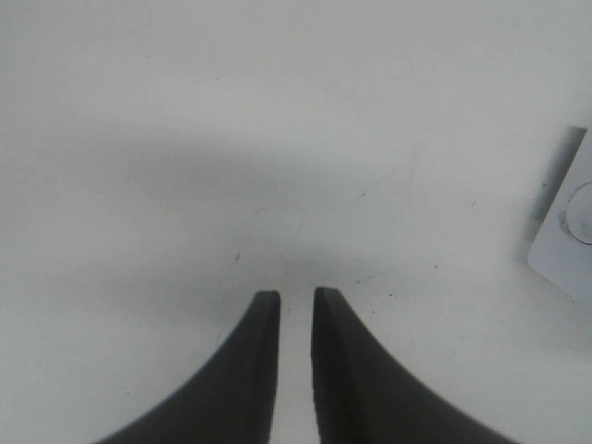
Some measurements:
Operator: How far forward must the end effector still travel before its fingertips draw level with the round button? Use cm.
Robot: 13.9 centimeters
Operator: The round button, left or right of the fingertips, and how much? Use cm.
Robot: 16.2 centimeters right
